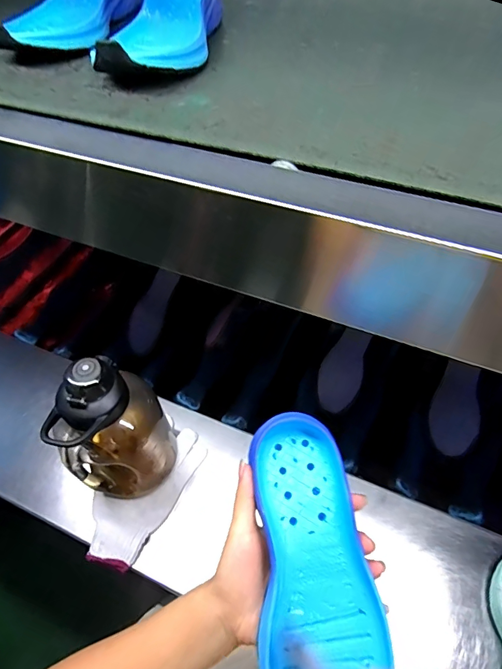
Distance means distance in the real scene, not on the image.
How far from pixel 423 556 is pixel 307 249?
18.33 inches

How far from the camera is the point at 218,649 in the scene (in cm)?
28.0

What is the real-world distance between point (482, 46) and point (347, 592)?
0.532 meters

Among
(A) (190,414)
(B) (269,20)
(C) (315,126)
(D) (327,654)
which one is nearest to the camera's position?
(D) (327,654)

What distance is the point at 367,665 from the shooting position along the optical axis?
0.852 feet

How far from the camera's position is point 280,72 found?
426 millimetres

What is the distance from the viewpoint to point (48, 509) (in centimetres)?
57.7

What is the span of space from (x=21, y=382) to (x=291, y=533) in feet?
2.090

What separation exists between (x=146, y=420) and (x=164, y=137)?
309 mm

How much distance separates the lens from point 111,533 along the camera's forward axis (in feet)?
1.712

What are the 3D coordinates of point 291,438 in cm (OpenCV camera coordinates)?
(3.3, 8.8, 33.3)

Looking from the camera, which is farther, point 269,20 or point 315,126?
point 269,20

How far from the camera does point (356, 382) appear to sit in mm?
689

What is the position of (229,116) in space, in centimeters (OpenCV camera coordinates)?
(-1.9, -18.3, 37.1)

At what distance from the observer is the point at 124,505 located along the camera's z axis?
1.786ft

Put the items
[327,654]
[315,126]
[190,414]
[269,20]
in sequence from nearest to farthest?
1. [327,654]
2. [315,126]
3. [269,20]
4. [190,414]

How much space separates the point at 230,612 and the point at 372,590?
0.342 feet

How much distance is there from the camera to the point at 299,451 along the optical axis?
329mm

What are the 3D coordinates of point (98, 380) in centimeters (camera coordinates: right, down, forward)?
(-16.5, 5.2, 43.9)

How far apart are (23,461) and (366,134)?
2.014 ft

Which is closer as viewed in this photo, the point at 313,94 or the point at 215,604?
the point at 215,604

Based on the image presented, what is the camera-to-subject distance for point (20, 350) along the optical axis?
2.561ft

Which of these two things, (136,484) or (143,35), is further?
(136,484)
